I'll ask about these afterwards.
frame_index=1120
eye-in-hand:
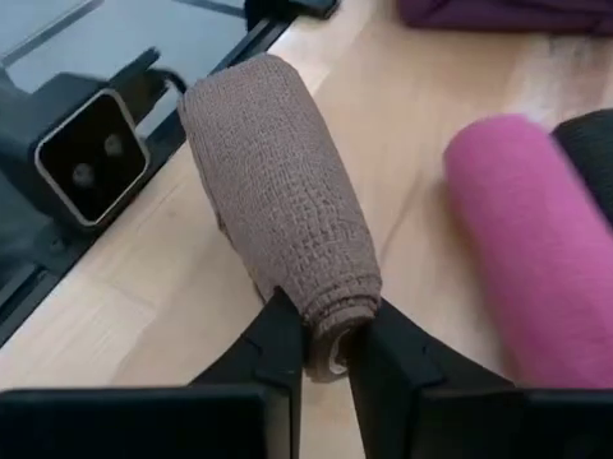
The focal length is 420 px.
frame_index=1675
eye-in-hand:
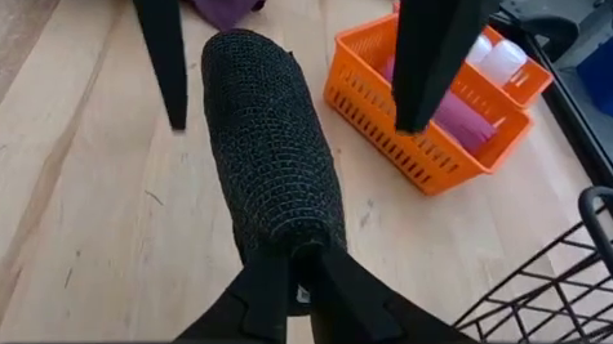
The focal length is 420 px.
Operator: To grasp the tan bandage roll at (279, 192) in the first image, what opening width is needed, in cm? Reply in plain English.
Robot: Somewhere near 3.5 cm.
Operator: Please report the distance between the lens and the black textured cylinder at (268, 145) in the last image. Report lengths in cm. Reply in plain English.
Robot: Looks like 11.5 cm.
